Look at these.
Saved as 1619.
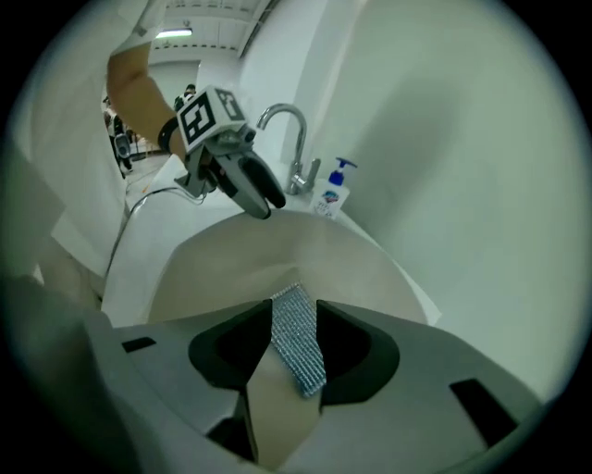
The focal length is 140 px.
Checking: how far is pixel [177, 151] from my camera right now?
I'd say 149 mm.
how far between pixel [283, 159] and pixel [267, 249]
~589 mm
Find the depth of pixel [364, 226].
Somewhere near 439 mm.
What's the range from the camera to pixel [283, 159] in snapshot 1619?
Roughly 652 mm from the viewpoint.
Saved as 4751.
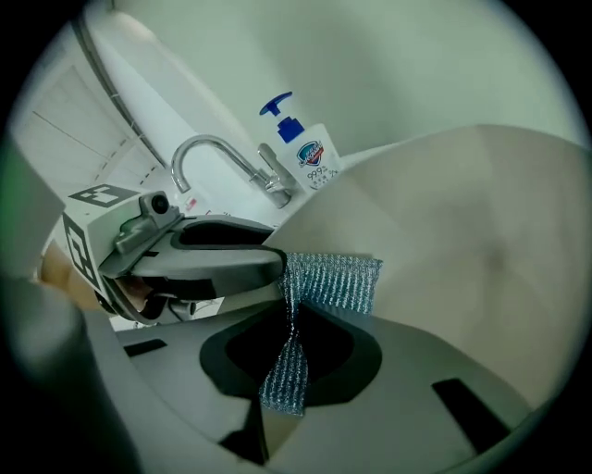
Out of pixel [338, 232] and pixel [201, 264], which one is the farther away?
Pixel [338, 232] lies farther out.
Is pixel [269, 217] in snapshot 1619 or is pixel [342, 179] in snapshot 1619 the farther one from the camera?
Pixel [342, 179] in snapshot 1619 is deeper.
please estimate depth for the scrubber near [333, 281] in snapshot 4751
The depth is 108 mm.
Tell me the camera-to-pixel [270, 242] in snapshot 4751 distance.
I'd say 111 mm.
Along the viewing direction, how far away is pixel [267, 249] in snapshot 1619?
About 218 mm.
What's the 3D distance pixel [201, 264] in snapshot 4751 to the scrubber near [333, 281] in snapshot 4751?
About 96 mm, straight-line.
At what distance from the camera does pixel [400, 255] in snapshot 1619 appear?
Approximately 340 mm.
